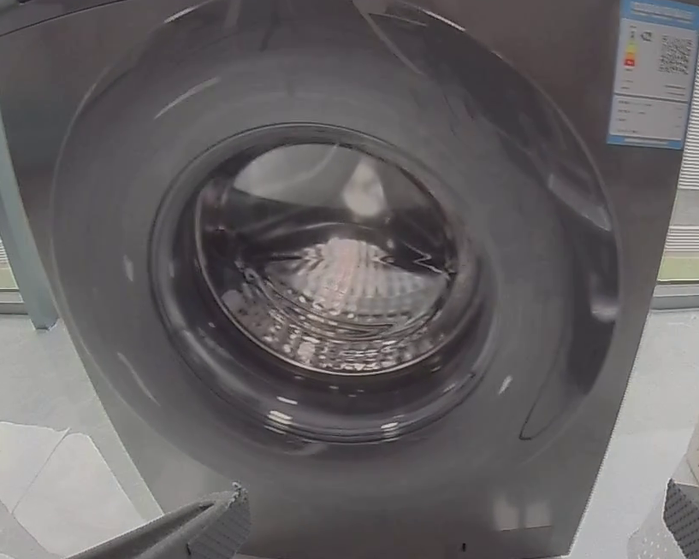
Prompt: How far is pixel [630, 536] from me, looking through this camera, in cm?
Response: 55 centimeters

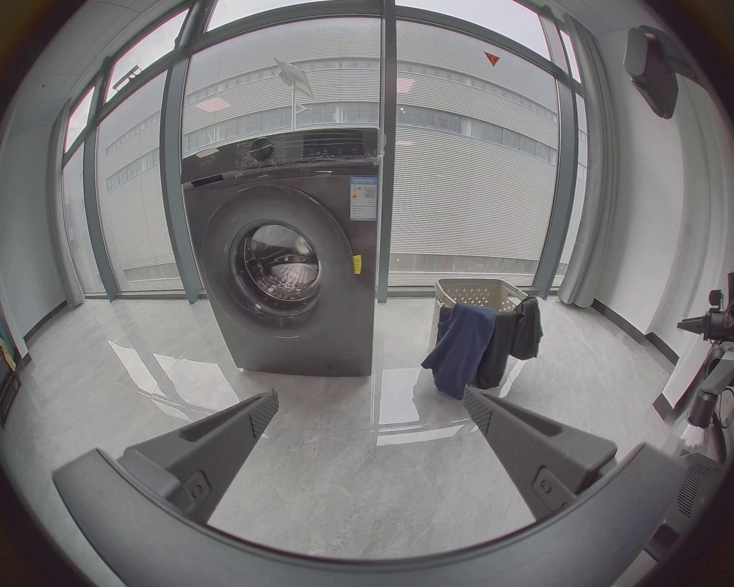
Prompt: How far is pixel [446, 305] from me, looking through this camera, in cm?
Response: 67 centimeters

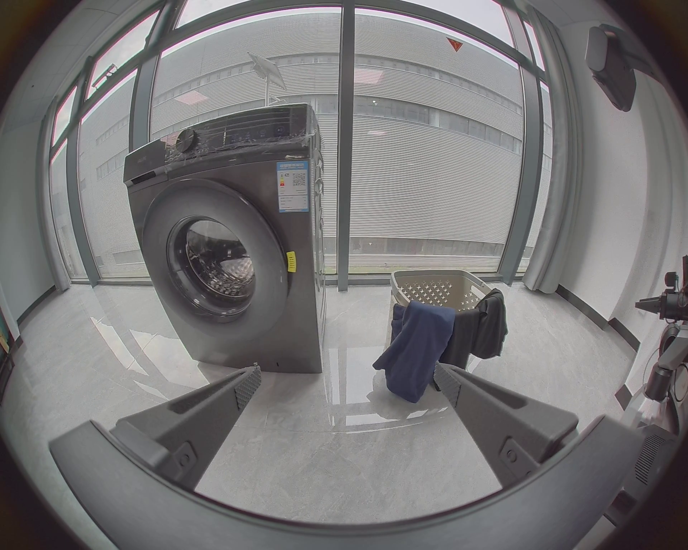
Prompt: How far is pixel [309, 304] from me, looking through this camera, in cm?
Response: 51 centimeters

